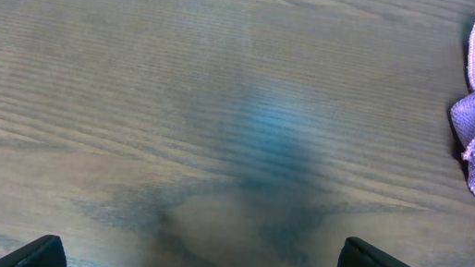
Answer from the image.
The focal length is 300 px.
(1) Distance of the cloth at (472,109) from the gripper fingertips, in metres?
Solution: The fingertips are 0.260 metres from the cloth at (472,109).
